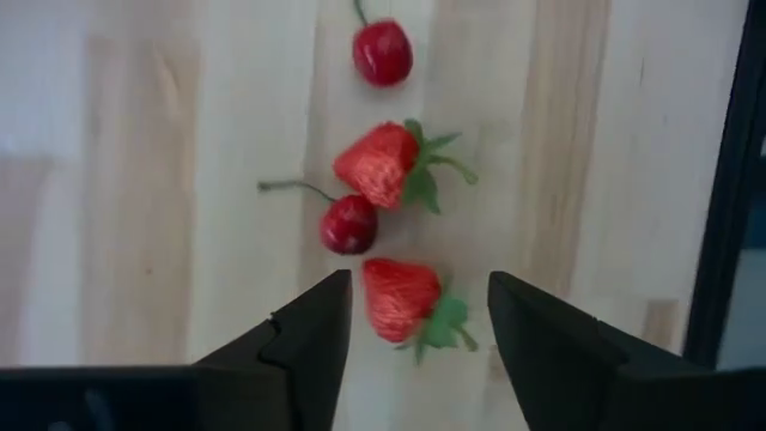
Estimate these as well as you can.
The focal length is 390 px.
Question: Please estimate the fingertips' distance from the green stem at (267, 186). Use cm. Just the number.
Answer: 8.8

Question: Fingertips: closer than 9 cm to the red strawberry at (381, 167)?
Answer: yes

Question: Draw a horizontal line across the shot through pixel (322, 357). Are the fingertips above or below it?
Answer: above

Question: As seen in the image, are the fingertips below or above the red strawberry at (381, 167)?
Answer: below

